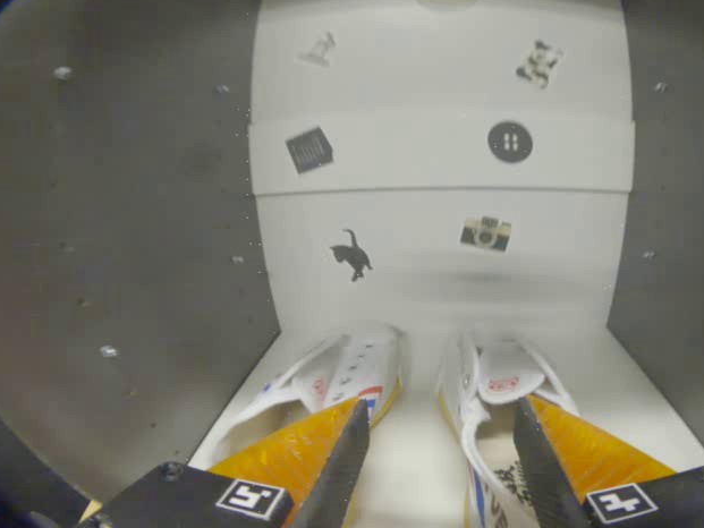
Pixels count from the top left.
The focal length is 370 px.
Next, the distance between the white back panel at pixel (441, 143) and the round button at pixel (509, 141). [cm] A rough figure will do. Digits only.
6

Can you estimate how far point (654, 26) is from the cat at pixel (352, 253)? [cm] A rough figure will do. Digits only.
38

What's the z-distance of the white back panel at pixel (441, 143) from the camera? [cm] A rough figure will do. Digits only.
30

